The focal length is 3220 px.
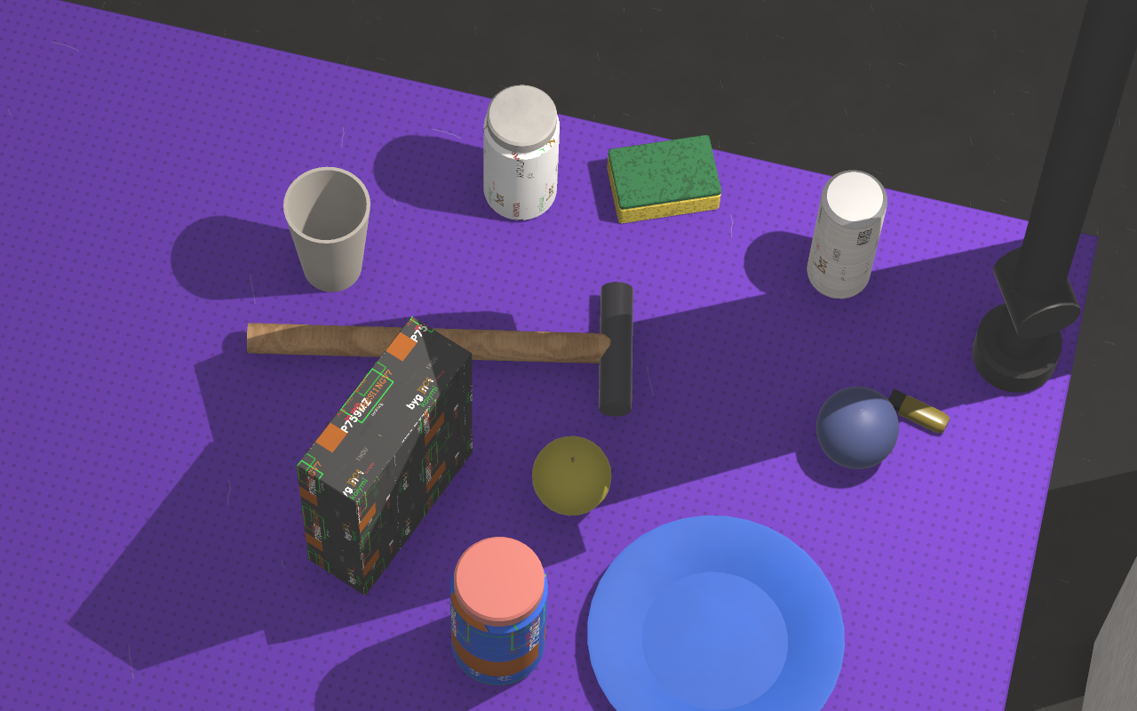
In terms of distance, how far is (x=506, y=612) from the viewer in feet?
7.902

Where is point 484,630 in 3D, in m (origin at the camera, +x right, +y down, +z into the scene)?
(-0.063, 0.207, 2.423)

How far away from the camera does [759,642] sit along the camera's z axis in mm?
2550

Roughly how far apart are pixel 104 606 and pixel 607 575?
1.311 feet

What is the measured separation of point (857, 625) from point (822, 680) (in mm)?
62

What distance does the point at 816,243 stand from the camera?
8.631ft

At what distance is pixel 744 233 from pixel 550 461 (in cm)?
29.2

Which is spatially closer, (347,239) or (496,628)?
(496,628)

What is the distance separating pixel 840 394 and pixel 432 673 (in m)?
0.396

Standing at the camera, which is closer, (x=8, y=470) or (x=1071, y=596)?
(x=8, y=470)

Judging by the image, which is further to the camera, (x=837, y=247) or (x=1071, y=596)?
(x=1071, y=596)

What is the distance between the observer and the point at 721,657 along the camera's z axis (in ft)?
8.345

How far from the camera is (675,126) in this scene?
379.2cm

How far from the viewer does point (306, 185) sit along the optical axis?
8.576 feet

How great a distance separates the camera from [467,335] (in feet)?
8.648

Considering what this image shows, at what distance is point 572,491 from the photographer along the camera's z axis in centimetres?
255.1

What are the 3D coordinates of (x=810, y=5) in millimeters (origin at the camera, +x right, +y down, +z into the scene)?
(291, -420, 3869)
